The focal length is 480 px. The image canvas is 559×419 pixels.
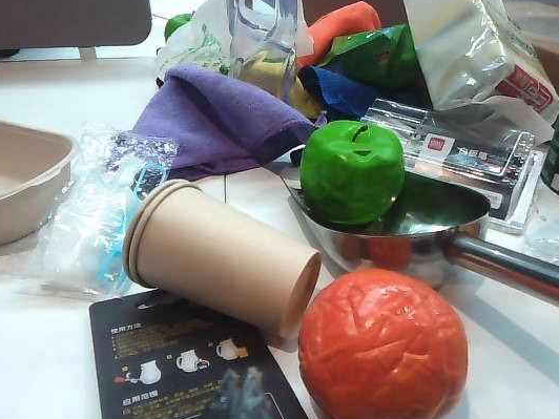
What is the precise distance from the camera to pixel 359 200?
34.2 cm

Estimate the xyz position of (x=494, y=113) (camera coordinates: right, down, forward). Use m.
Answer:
(0.213, -0.095, 0.470)

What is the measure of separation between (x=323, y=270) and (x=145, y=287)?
0.119m

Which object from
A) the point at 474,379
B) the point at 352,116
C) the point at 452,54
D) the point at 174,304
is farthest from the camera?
the point at 352,116

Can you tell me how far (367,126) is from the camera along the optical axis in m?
0.357

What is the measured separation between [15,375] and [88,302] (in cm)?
5.9

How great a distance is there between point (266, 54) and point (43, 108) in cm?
30.8

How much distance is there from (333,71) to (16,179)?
0.330 m

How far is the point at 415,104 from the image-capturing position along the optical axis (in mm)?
502

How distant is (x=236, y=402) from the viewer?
24.0 centimetres

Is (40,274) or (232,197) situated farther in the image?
(232,197)

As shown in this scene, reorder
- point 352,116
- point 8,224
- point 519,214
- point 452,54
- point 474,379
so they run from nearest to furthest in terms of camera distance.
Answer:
point 474,379 < point 8,224 < point 519,214 < point 452,54 < point 352,116

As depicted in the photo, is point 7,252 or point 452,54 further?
point 452,54

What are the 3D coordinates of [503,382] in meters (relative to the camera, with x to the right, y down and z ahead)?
(0.121, 0.093, 0.257)

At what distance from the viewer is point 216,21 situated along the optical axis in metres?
0.514

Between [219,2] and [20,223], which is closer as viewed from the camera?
[20,223]

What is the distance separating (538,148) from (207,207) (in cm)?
35.1

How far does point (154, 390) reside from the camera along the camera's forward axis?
24.5 centimetres

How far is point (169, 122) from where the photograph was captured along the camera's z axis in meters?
0.446

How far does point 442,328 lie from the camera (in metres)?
0.203

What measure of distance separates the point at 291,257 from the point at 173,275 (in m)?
0.069

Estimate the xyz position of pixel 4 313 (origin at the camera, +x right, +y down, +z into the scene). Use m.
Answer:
(-0.172, 0.065, 0.304)

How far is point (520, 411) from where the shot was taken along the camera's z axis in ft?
0.795
